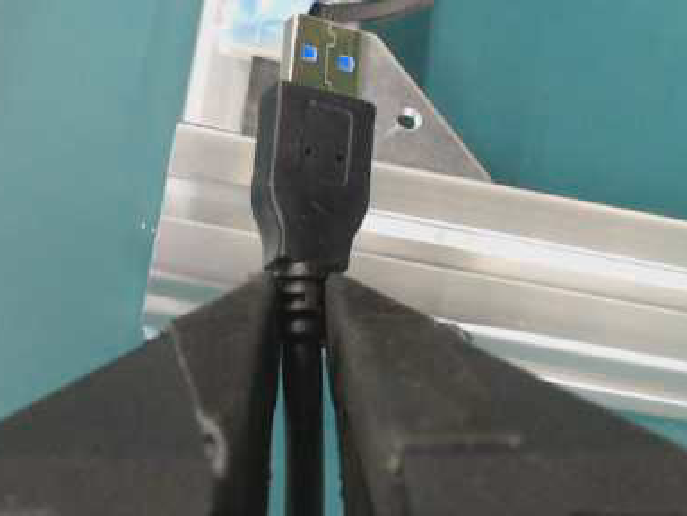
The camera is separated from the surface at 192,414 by 0.091 metres.
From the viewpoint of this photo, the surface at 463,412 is 0.091 metres away.
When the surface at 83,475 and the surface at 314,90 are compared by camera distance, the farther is the surface at 314,90.
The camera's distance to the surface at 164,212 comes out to 0.203 metres.
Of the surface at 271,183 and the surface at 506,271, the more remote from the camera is the surface at 506,271.
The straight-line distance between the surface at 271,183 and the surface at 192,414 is 0.074 metres.
